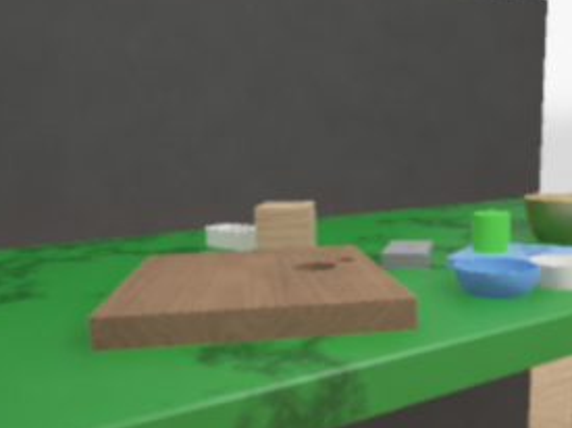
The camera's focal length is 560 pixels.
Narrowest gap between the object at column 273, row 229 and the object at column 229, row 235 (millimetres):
25 millimeters
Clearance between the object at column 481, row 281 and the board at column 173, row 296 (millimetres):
49 millimeters
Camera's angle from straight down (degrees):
84°
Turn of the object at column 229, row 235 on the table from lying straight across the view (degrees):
50°
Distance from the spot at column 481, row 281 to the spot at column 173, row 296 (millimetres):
195 millimeters
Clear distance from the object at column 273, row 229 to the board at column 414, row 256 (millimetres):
72 millimeters
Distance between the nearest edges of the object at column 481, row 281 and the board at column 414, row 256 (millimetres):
64 millimeters
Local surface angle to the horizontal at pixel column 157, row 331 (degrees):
90°
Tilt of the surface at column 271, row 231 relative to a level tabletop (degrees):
90°
